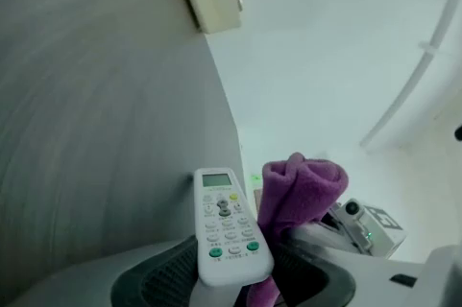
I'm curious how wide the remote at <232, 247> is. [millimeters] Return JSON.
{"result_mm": 43}
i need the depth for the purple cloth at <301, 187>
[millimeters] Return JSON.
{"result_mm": 76}
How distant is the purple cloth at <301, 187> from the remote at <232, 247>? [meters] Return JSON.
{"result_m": 0.056}
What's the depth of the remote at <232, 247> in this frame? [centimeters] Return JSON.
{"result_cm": 8.5}
